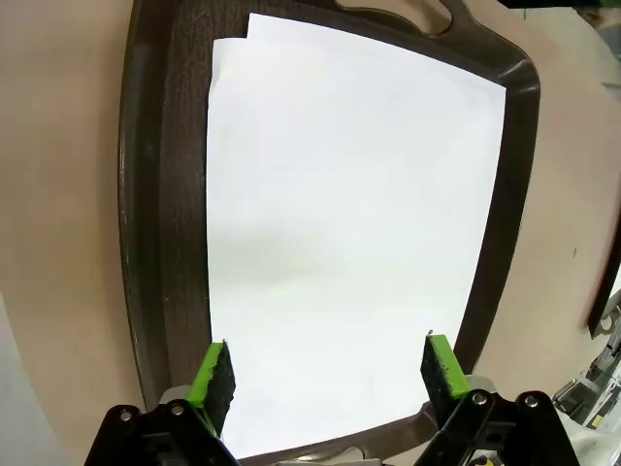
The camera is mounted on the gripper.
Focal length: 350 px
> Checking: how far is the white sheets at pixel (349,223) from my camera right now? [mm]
220 mm.
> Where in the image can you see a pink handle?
Not in view.
